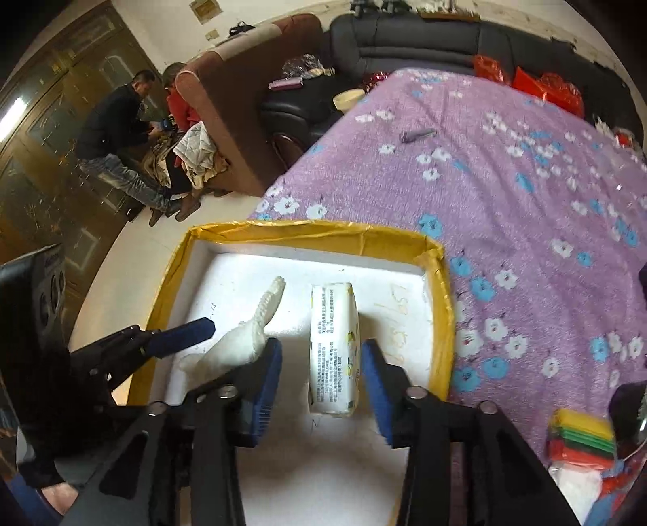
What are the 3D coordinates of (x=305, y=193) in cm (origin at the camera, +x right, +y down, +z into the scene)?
(-1.6, -9.1, 25.3)

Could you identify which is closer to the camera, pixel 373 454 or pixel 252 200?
pixel 373 454

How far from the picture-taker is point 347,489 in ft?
0.427

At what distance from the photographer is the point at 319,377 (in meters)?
0.121

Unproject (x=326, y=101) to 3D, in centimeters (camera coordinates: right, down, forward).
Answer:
(3.3, -82.1, 93.8)

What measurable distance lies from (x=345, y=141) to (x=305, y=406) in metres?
0.299

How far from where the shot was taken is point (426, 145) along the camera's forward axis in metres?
0.250

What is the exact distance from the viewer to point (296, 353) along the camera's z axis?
0.184 meters

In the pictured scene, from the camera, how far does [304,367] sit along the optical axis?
0.585 ft

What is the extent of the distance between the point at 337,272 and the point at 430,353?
0.323 ft

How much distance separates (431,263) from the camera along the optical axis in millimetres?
150

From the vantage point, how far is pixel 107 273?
1806mm

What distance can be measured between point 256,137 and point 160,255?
3.690 ft

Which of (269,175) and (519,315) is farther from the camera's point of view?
(269,175)

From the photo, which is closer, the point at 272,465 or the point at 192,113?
the point at 272,465

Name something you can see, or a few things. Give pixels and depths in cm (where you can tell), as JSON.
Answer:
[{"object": "box", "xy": [316, 232], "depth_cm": 18.8}, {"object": "purple flowered table cover", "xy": [525, 182]}]

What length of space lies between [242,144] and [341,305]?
122.5 centimetres

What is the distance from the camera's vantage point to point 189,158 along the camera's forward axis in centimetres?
108.6
